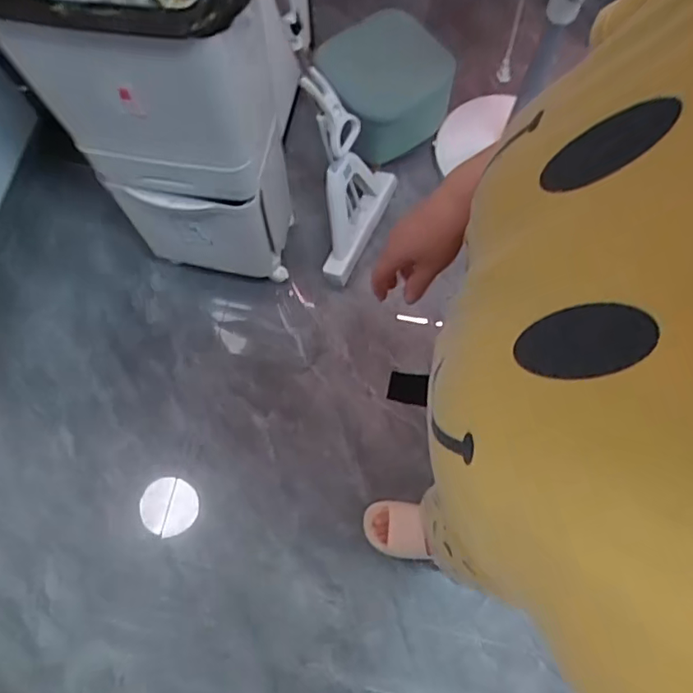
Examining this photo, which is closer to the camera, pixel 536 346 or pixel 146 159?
pixel 536 346

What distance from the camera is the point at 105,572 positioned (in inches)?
47.95

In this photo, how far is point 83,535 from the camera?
129.2cm

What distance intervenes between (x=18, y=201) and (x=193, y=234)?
574mm

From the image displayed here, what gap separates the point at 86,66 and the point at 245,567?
1.007 m

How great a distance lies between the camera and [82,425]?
143.4 centimetres

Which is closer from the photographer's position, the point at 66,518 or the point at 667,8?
the point at 667,8

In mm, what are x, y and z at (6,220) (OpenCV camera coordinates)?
(-903, -334, 1448)

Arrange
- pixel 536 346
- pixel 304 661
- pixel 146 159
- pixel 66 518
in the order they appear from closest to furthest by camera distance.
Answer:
pixel 536 346, pixel 146 159, pixel 304 661, pixel 66 518

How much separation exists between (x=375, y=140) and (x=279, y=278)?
427 millimetres

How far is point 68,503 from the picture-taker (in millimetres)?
1361

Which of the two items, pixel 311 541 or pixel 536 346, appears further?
pixel 311 541

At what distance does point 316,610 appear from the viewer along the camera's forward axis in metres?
1.228

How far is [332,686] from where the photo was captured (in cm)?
118.6

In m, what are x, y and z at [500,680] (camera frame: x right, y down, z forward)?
(0.314, 0.684, 1.191)

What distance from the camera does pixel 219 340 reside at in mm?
1434

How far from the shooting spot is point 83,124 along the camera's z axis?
0.911 meters

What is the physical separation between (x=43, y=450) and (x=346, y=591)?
2.709 ft

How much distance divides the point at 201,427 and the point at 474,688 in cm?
80.9

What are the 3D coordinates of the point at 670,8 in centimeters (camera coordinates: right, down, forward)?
(14.6, -15.3, 25.6)

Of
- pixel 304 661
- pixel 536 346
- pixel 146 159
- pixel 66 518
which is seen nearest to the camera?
pixel 536 346

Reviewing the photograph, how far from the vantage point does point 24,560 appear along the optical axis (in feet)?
4.192

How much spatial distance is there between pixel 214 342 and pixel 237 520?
44.4 centimetres
